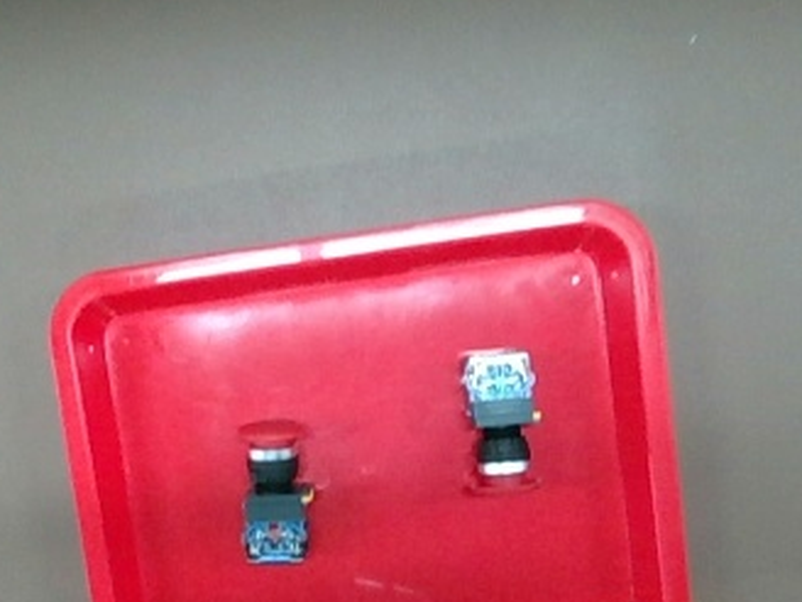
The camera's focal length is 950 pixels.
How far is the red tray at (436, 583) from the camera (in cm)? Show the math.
Actual size ~ 33.1 cm
Edge pixels: (76, 499), (672, 433)
Apparent size = sqrt((672 - 76)**2 + (499 - 433)**2) = 600 px
Depth = focal length * actual size / apparent size = 950 * 33.1 / 600 = 52.4 cm
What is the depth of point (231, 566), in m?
0.562
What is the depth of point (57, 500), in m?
0.567
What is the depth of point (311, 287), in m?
0.542
